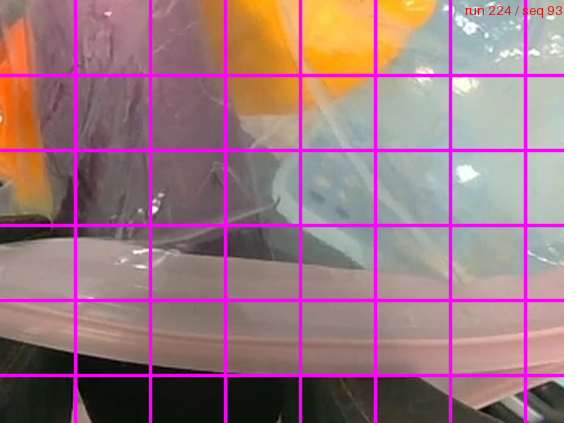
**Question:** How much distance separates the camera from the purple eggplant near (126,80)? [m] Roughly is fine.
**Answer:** 0.12

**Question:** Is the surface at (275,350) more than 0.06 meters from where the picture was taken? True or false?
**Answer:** True.

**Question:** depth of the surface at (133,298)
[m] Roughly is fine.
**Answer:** 0.11

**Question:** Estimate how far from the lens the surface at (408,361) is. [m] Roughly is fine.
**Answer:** 0.10

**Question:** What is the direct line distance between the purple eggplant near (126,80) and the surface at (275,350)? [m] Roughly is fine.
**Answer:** 0.06

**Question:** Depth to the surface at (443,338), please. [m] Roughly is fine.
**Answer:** 0.11

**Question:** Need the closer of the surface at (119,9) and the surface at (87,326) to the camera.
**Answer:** surface at (87,326)

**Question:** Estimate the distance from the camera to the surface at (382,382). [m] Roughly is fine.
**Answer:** 0.09

